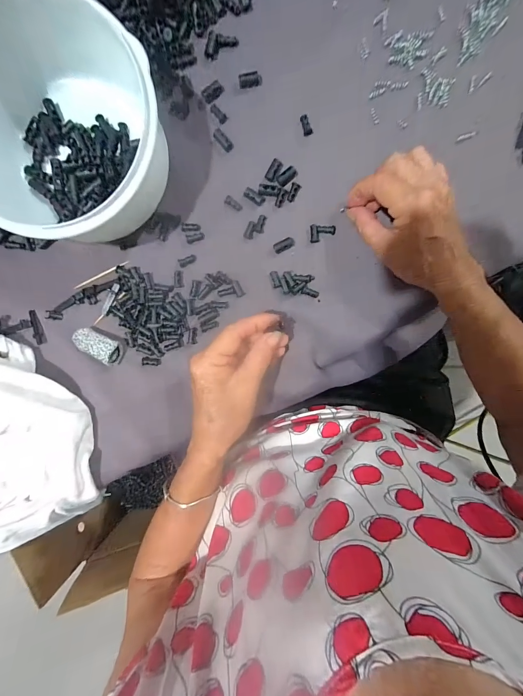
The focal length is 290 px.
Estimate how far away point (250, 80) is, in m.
0.257
